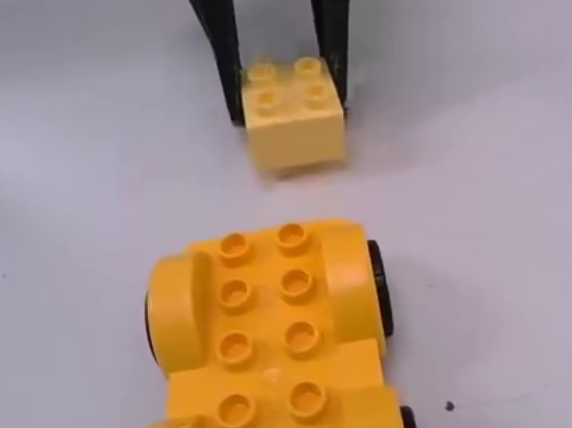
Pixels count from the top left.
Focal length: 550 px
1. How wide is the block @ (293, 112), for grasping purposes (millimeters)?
About 32mm across.
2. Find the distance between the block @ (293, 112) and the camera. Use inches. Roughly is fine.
It's roughly 7in from the lens.
